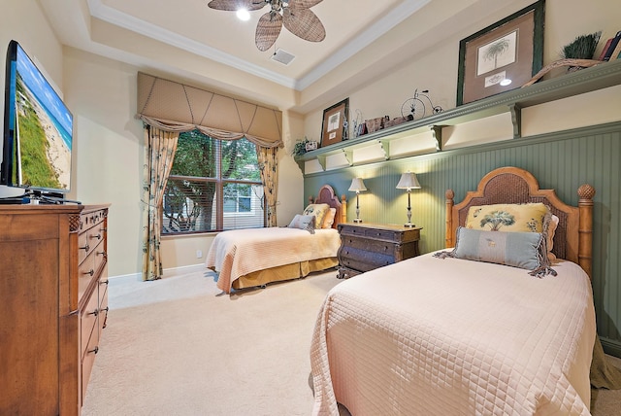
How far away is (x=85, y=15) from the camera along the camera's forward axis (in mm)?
2740

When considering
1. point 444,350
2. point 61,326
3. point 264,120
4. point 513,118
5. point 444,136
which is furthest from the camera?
point 264,120

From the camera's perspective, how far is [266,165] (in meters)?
4.73

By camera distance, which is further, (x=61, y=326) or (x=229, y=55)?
(x=229, y=55)

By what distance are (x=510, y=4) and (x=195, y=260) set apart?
5055mm

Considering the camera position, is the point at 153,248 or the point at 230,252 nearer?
the point at 230,252

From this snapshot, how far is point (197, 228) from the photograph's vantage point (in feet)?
13.6

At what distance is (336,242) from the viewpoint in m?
3.93

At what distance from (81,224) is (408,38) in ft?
11.5

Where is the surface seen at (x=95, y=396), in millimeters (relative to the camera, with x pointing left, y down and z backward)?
(1281, 1119, -1461)

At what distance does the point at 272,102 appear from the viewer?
464 cm

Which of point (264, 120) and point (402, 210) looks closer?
point (402, 210)

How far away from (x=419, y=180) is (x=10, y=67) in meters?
3.44

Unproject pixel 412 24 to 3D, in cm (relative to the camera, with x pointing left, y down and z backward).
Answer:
(-119, -212, -285)

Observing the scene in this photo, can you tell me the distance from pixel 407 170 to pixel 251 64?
3.00 m

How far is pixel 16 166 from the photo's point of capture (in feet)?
3.87

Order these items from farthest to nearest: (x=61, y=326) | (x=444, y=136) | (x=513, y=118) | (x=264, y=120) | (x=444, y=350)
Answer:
1. (x=264, y=120)
2. (x=444, y=136)
3. (x=513, y=118)
4. (x=61, y=326)
5. (x=444, y=350)

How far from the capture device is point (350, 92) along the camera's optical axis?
417cm

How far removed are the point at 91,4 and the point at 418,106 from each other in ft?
13.3

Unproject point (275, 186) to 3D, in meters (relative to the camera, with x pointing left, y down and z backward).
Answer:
(0.70, -0.43, -4.84)

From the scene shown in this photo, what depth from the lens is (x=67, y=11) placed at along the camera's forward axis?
2.53 m

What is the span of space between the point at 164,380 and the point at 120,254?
2.61 metres

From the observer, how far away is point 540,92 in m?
2.01
